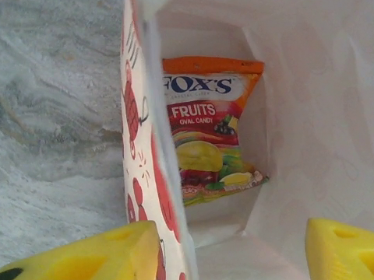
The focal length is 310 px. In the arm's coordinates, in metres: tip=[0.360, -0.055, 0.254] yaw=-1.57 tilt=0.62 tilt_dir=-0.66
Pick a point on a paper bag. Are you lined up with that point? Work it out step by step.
Paper bag: at (346, 90)
Going straight down, the gripper lands at: (135, 162)
Offset right in the image: about 0.124 m
Offset up in the image: about 0.060 m
Image right, in the arm's axes = (cos(yaw), sin(yaw)) = (cos(-1.57), sin(-1.57)) = (0.001, -1.000)
Image up, in the arm's axes = (-sin(yaw), cos(yaw)) = (1.000, 0.001)
Move = offset right * image right + offset up * image up = 0.124 * (0.001, -1.000) + 0.060 * (1.000, 0.001) = (0.060, -0.124) m
Goal = tip + move = (0.360, -0.055) + (0.060, -0.124) = (0.420, -0.179) m
Length of the move = sqrt(0.060^2 + (-0.124)^2) = 0.138 m
Lined up (within 0.02 m)? 0.138 >= 0.02, so no
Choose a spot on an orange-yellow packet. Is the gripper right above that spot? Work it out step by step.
Orange-yellow packet: at (207, 128)
Going straight down, the gripper lands at: (135, 162)
Offset right in the image: about 0.058 m
Offset up in the image: about 0.034 m
Image right, in the arm's axes = (cos(yaw), sin(yaw)) = (cos(-1.57), sin(-1.57)) = (0.001, -1.000)
Image up, in the arm's axes = (-sin(yaw), cos(yaw)) = (1.000, 0.001)
Move = offset right * image right + offset up * image up = 0.058 * (0.001, -1.000) + 0.034 * (1.000, 0.001) = (0.034, -0.058) m
Goal = tip + move = (0.360, -0.055) + (0.034, -0.058) = (0.394, -0.113) m
Length of the move = sqrt(0.034^2 + (-0.058)^2) = 0.067 m
Lined up (within 0.02 m)? 0.067 >= 0.02, so no
